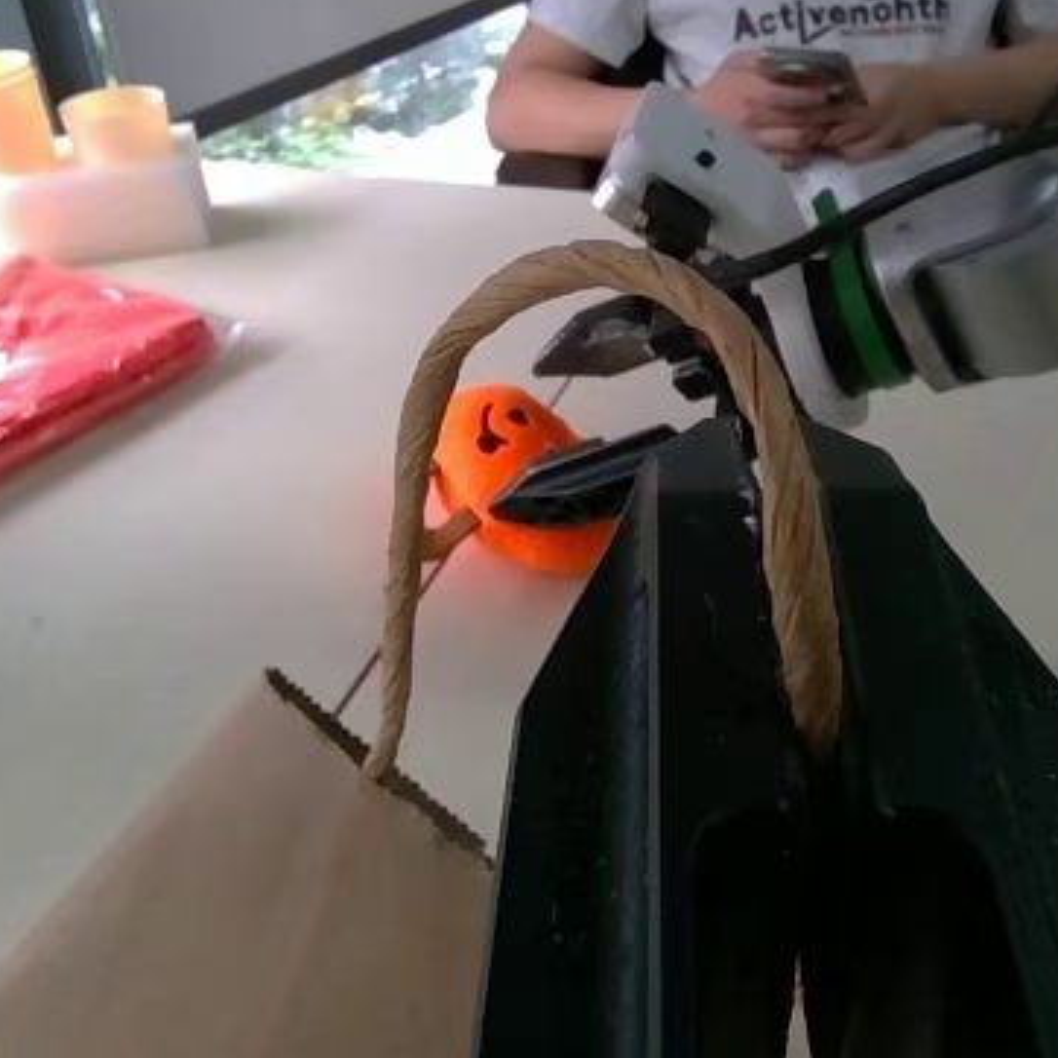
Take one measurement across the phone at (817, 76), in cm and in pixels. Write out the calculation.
Real size ≈ 8.0 cm
Edges: (762, 72), (859, 79)
Size in the image = √((859 - 762)² + (79 - 72)²) = 97 px
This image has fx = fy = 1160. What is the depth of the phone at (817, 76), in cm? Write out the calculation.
Depth = focal length · real size / size in the image = 1160 · 8.0 / 97 = 95.7 cm
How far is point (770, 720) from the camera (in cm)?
6.2
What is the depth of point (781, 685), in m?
0.064
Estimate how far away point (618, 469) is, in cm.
37.9
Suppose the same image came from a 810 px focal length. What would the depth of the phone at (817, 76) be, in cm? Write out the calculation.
Depth = focal length · real size / size in the image = 810 · 8.0 / 97 = 66.8 cm
